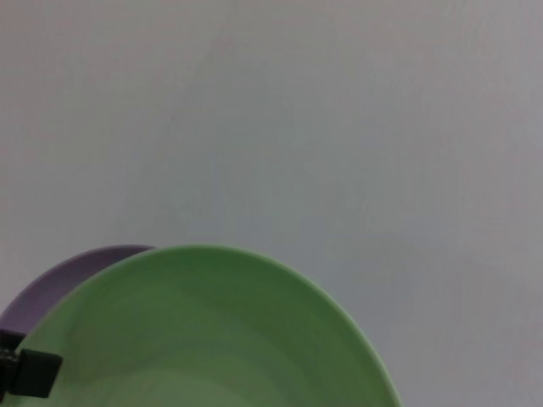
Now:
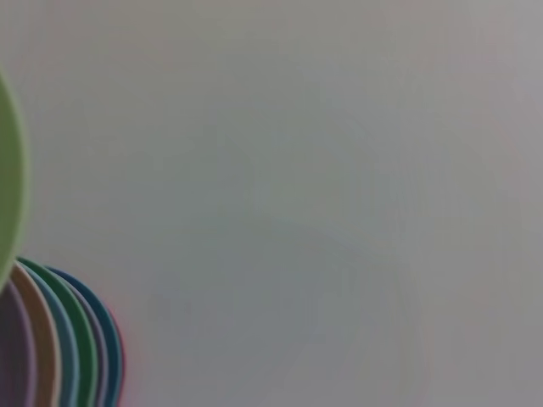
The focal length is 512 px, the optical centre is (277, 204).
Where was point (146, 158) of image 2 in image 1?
[314, 186]
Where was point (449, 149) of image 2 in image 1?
out of view
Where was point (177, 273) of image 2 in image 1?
[340, 295]
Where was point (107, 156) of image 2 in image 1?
[280, 184]
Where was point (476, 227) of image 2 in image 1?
out of view
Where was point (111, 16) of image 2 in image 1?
[287, 56]
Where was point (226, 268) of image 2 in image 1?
[385, 294]
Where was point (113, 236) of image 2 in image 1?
[284, 256]
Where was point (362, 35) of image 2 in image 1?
[531, 68]
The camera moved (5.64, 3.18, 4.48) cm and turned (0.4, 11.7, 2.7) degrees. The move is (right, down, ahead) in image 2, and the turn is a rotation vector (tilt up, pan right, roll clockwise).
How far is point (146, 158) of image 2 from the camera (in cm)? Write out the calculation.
Same point in image 1: (314, 186)
Lens distortion: small
Corrected for the turn = (314, 186) rotated by (-0.4, -11.7, -2.7) degrees = (208, 190)
Shift in x = 208 - 146 = 62 px
Pixels from centre = 208 - 277 = -69 px
Depth = (focal length × move right - pixels from centre × move ahead) / shift = (512 × 5.64 - (-69) × 4.48) / 62 = (2887.68 - (-309.12)) / 62 = 3196.8 / 62 = 51.6 cm
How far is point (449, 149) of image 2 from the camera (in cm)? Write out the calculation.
Same point in image 1: out of view, so can't triangulate
Estimated depth ≈ 54.1 cm
